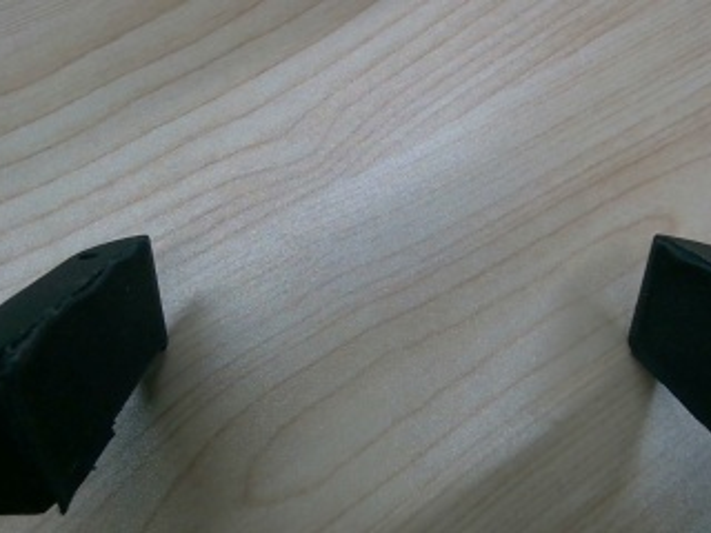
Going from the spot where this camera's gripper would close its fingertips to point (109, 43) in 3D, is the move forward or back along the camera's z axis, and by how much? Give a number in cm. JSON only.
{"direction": "forward", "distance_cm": 1.9}

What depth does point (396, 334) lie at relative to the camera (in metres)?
0.101

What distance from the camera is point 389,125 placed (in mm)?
120

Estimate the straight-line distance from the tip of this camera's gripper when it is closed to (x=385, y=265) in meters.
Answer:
0.008

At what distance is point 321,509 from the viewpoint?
3.48 inches

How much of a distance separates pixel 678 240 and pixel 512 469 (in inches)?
1.97

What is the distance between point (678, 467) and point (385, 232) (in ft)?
0.243

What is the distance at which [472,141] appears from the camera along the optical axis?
118mm

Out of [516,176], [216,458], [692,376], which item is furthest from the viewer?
[516,176]

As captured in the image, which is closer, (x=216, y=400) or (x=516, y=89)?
(x=216, y=400)

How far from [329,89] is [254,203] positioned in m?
0.037

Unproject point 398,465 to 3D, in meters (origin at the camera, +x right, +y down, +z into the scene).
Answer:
(0.008, 0.038, 0.091)

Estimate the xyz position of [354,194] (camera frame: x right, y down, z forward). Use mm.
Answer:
(0, -17, 113)

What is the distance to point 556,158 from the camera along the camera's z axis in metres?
0.116

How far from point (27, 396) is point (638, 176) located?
0.414 ft

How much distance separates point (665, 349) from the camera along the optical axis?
3.07 inches

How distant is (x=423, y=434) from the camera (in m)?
0.093

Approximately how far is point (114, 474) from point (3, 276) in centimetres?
5.1

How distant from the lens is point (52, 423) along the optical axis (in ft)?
0.200

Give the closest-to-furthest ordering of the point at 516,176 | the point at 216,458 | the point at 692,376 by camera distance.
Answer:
1. the point at 692,376
2. the point at 216,458
3. the point at 516,176

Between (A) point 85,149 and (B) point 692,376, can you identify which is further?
(A) point 85,149

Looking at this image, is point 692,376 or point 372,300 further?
point 372,300

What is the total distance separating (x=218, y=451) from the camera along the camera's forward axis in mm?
93

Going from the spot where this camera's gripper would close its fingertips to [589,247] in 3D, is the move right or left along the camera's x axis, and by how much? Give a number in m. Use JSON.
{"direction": "right", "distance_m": 0.041}

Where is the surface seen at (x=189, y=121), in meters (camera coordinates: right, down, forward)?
(-0.041, -0.036, 0.121)

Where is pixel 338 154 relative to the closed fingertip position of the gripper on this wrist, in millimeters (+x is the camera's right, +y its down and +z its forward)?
(-16, -29, 5)
